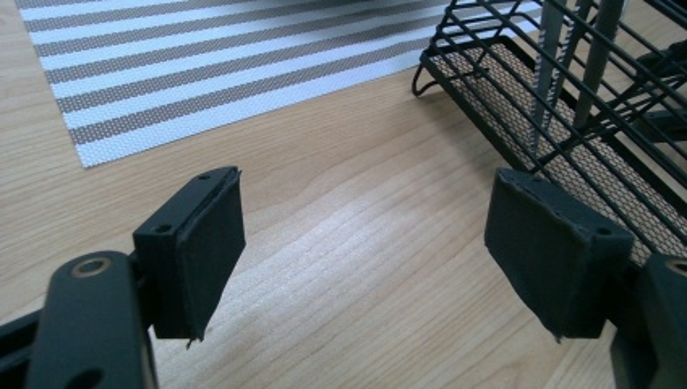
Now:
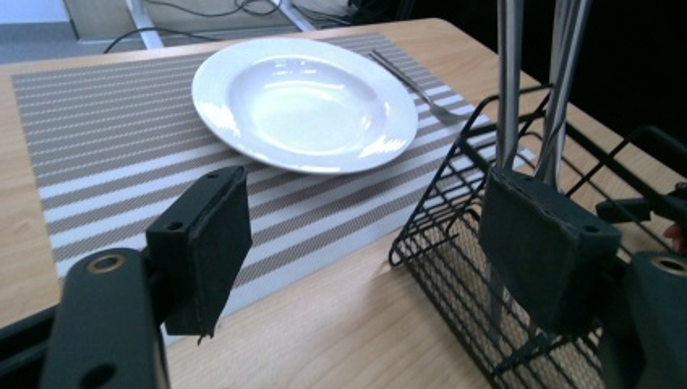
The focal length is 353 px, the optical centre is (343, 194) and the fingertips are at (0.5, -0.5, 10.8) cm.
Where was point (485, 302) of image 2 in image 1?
[519, 132]
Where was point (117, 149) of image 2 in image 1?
out of view
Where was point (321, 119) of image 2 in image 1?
out of view
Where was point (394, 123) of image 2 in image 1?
out of view
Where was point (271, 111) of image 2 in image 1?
out of view
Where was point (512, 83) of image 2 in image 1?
out of view
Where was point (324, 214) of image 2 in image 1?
[340, 44]
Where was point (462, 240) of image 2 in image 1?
[495, 75]
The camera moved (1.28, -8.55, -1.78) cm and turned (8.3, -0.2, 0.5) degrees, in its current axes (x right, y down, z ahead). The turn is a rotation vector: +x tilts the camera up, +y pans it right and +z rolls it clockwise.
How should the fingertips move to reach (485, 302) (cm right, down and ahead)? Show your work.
In image 1: (519, 132)
Lens distortion: small
With the camera's turn undone = (519, 132) rotated by (-8.3, 0.2, -0.5) degrees = (518, 182)
Disparity in y = 182 - 302 = -120 px
Pixels from centre = 182 - 194 = -12 px
Depth = (focal length * move down - pixels from centre * move ahead) / disparity = (353 * (-8.55) - (-12) * (-1.78)) / (-120) = (-3018.15 - 21.36) / (-120) = -3039.51 / (-120) = 25.3 cm
Right of the camera = (x - centre x) * depth / focal length = (485 - 343) * 25.3 / 353 = 10.2 cm
Down from the camera = (y - centre y) * depth / focal length = (302 - 194) * 25.3 / 353 = 7.7 cm
Offset = (right, down, depth) - fingertips = (10.2, 7.7, 25.3) - (0.5, -0.5, 10.8) = (9.7, 8.2, 14.5) cm
Between the fingers? no
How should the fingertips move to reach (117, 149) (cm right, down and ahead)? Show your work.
In image 1: out of view, so can't triangulate
Depth by eye: about 28.3 cm
Right of the camera: about -18.3 cm
Down from the camera: about -3.6 cm
Offset = (right, down, depth) - fingertips = (-18.3, -3.6, 28.3) - (0.5, -0.5, 10.8) = (-18.8, -3.1, 17.5) cm
Between the fingers? no
